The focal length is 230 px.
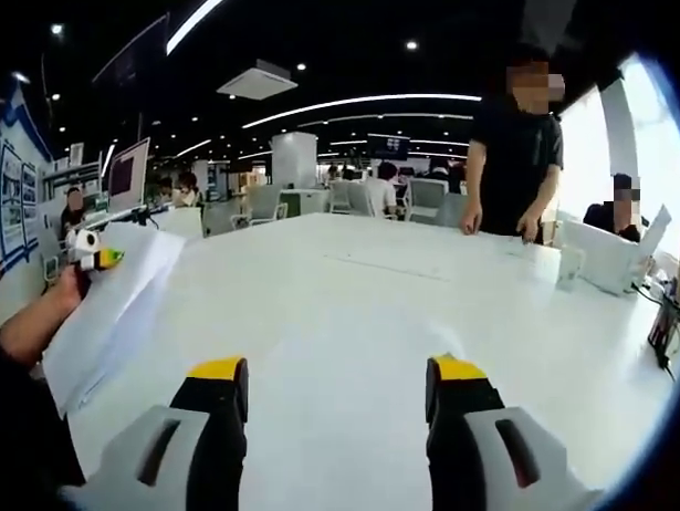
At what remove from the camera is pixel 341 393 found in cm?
17.7

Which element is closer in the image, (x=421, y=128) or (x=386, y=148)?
(x=386, y=148)

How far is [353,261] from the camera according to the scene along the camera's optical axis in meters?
0.51

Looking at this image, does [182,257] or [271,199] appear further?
[271,199]

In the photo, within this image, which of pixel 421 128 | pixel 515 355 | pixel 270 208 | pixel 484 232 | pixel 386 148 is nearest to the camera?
pixel 515 355

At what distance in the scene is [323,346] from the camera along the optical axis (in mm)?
240

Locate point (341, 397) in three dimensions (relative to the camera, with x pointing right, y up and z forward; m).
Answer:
(0.001, -0.121, 0.172)

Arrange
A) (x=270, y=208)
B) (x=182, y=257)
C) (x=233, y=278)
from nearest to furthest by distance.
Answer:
(x=233, y=278)
(x=182, y=257)
(x=270, y=208)

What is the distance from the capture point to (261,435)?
0.421ft

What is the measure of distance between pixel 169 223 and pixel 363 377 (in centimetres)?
210.6

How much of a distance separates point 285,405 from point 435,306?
0.813 ft

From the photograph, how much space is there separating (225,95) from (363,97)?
2513 mm

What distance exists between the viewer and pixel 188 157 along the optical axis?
14.786 feet

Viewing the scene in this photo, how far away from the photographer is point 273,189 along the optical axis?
7.924 feet

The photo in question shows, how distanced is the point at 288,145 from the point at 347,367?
251.07 inches

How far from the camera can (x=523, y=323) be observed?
0.25 m

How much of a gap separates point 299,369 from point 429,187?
2213mm

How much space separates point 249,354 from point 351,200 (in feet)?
8.31

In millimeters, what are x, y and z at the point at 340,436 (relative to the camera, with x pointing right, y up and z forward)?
(1, -133, 134)

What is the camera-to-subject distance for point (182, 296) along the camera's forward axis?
32.4 cm

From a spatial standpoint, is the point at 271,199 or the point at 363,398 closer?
the point at 363,398

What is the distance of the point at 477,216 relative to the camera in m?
0.79

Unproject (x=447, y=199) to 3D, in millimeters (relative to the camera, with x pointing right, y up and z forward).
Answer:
(623, 324, 1227)
